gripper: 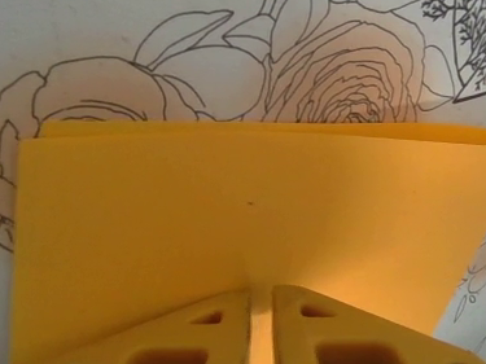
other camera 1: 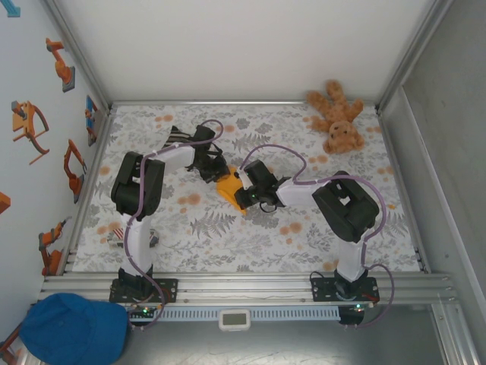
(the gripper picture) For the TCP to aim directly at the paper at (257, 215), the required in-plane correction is 0.1 cm to the left and 2.4 cm up.
